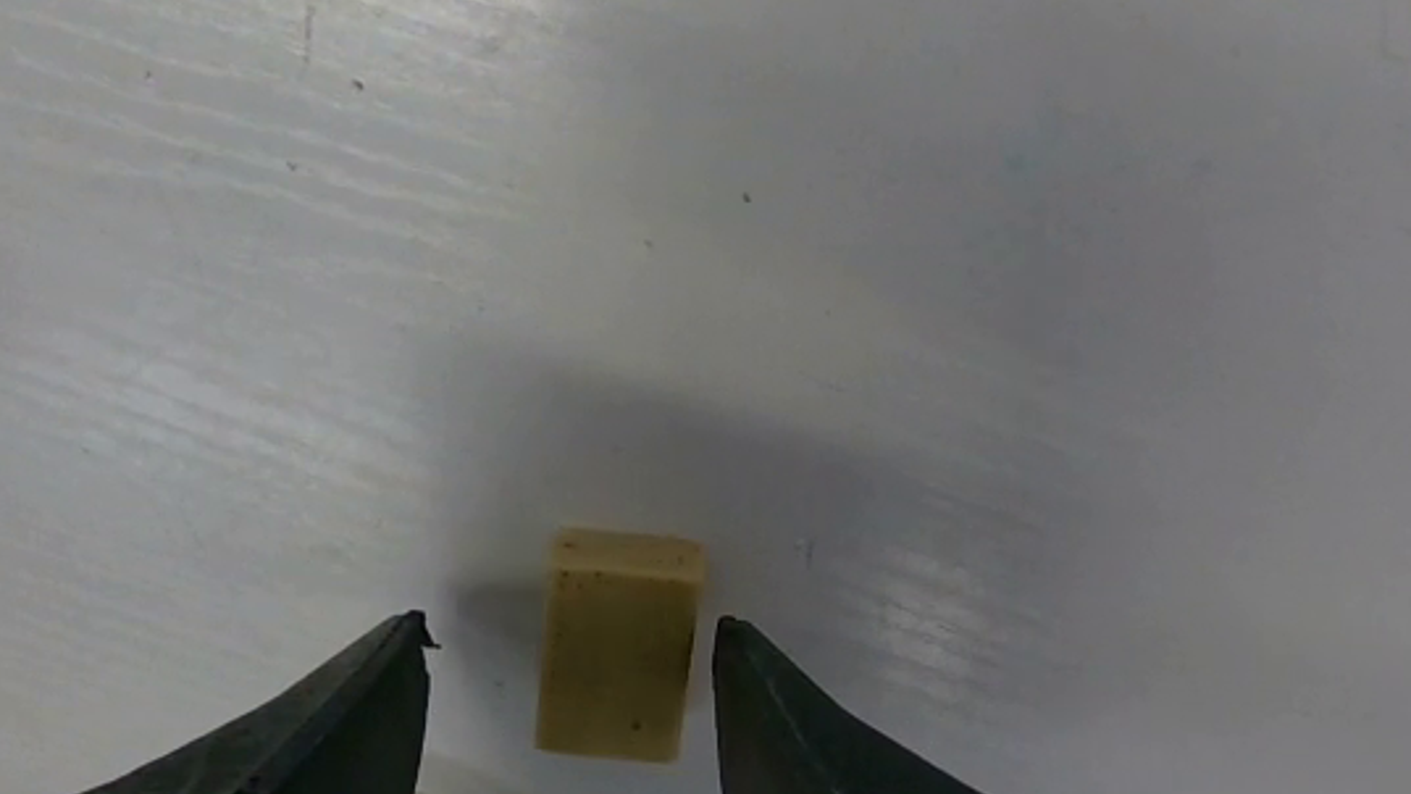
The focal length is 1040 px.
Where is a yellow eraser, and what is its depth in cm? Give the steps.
Location: (621, 590)
Edge pixels: (609, 755), (630, 535)
Size in pixels = sqrt((630 - 609)**2 + (755 - 535)**2) = 221 px
Actual size ~ 3.4 cm
Depth = focal length * actual size / size in pixels = 1040 * 3.4 / 221 = 16.0 cm
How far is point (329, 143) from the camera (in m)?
0.133
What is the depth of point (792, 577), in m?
0.154
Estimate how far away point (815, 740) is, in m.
0.097
